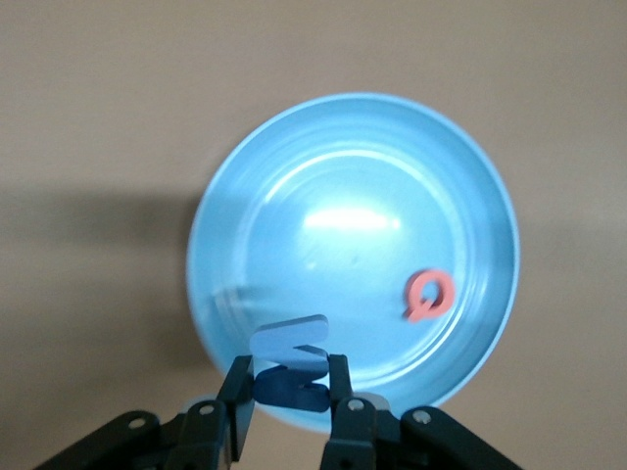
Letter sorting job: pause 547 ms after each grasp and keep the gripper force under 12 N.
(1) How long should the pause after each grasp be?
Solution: 547 ms
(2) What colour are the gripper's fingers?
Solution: Black
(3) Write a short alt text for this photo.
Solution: A black gripper holds a blue piece over a shiny blue plate with a pinkish-red letter Q on it.
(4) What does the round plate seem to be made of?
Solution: Shiny plastic
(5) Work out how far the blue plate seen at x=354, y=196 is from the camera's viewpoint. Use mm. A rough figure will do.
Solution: Approximately 236 mm
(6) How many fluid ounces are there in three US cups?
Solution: Three US cups hold 24 US fluid ounces.
